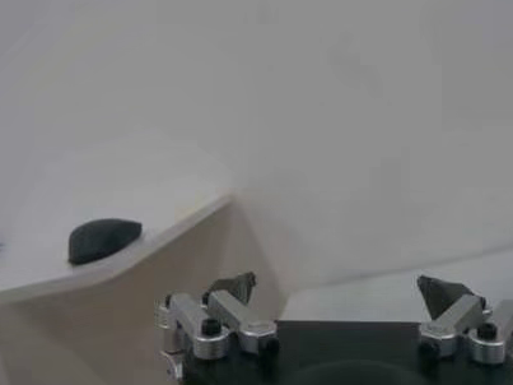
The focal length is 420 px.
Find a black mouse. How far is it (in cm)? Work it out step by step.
Position in the image: (99, 237)
Edge pixels: (69, 247), (141, 227)
Size in the image = √((141 - 69)² + (247 - 227)²) = 75 px
Physical size ≈ 8.9 cm
Distance = focal length · physical size / size in the image = 420 · 8.9 / 75 = 49.8 cm
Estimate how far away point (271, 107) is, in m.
0.70
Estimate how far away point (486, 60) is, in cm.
64.1
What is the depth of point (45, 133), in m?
0.78
